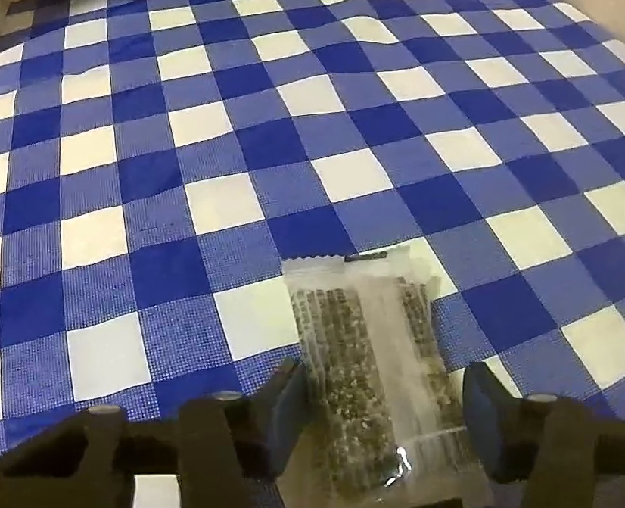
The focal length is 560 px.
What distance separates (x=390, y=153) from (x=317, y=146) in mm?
32

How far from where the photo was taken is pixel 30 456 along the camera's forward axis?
7.7 cm

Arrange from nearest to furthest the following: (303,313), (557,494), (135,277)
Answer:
(557,494)
(303,313)
(135,277)

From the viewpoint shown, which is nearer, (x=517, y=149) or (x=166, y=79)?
(x=517, y=149)

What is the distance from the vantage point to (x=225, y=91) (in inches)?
10.68

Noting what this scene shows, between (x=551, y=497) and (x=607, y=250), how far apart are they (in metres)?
0.17

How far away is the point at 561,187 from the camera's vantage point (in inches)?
9.14

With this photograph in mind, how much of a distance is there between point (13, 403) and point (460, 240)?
17.3 cm

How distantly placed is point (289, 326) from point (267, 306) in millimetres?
11

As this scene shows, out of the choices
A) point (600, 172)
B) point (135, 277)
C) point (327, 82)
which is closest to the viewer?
point (135, 277)

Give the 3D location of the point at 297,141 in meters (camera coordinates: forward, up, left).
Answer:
(0.247, 0.050, 0.007)

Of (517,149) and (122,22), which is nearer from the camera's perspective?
(517,149)

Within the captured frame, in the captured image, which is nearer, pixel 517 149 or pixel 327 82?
pixel 517 149

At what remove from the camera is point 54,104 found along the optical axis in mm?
266

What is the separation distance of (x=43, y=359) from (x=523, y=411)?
0.501ft

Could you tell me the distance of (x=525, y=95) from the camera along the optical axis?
0.911 feet

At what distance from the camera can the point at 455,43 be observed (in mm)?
310

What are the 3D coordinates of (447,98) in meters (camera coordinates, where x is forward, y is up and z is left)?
(0.272, 0.079, -0.067)

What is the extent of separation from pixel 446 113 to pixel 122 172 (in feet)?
0.51

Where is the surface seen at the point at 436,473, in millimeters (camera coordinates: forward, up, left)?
(135, -57, -31)

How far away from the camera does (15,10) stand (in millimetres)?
337

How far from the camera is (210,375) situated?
0.572 ft

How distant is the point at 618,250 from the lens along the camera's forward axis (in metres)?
0.21
